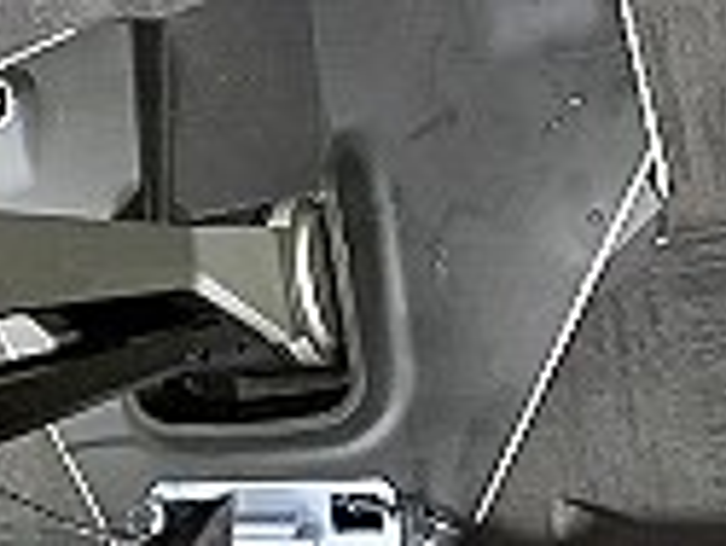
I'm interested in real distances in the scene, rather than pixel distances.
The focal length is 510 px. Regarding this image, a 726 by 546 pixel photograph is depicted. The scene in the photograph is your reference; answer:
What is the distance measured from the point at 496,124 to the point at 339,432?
26.8 centimetres

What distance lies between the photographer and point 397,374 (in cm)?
39.6

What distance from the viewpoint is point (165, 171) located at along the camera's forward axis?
0.494 m

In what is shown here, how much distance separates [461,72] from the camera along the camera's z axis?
0.409m

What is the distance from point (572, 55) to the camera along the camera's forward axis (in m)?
0.390

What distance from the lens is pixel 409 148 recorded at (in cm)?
41.2

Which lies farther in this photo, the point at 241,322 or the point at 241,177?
the point at 241,177

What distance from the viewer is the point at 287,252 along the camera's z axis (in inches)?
13.35

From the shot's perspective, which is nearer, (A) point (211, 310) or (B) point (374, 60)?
(A) point (211, 310)

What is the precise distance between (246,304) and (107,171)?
0.957 feet

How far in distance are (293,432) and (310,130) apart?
0.266 m

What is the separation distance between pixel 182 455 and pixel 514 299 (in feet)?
1.018

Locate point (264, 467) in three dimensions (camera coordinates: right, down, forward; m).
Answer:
(-0.083, 0.164, 0.420)

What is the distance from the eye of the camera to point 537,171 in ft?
1.276

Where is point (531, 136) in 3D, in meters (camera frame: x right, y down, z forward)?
(0.125, -0.102, 0.392)

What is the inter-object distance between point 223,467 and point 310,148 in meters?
0.294

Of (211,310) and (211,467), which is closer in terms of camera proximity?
(211,310)

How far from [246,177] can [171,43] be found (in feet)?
0.627

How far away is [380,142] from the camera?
418 millimetres

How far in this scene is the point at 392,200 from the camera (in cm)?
41.0

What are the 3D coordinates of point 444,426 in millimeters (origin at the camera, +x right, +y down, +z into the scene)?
(60, 116, 389)
